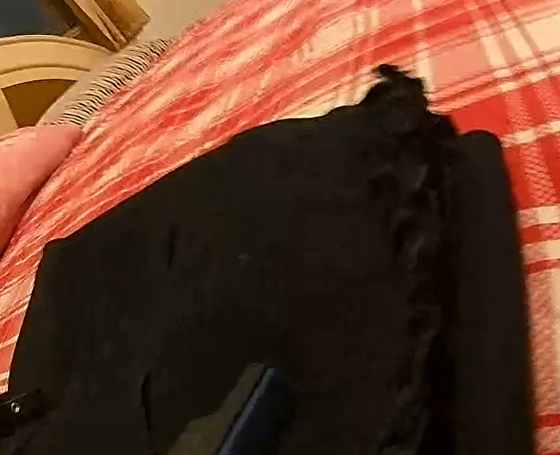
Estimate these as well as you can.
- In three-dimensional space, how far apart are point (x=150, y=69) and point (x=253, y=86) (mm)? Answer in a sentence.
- From point (x=150, y=69) to point (x=253, y=86) it is 925 mm.
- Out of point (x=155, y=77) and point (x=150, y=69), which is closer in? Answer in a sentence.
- Out of point (x=155, y=77) and point (x=150, y=69), closest to the camera is point (x=155, y=77).
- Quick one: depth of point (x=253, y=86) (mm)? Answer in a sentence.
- From the look of it, point (x=253, y=86) is 473 mm from the camera.
